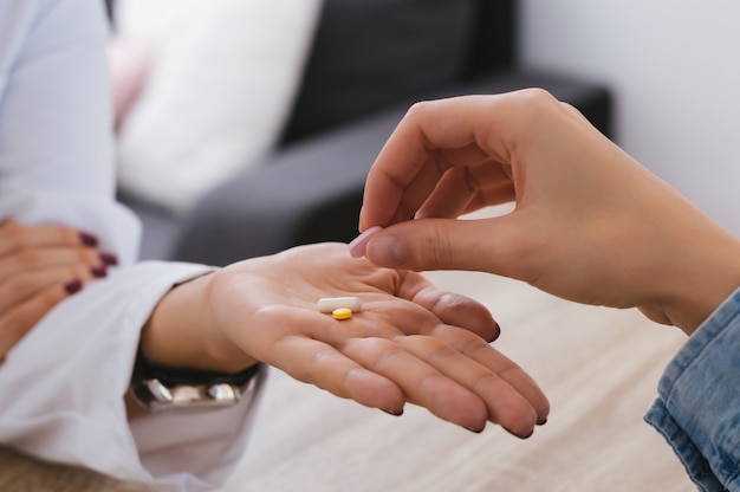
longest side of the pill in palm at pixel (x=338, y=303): 1.7 centimetres.
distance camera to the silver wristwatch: 71.1 centimetres.
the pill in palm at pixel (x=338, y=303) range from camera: 64.1 centimetres.
